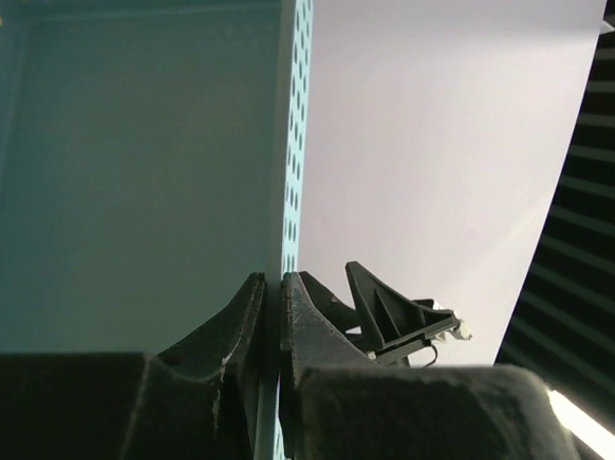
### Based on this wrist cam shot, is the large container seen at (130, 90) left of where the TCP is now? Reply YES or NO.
YES.

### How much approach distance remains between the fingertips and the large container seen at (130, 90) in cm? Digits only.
12.3

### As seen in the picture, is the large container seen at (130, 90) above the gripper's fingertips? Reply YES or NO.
YES.

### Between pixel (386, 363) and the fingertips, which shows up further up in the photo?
The fingertips.

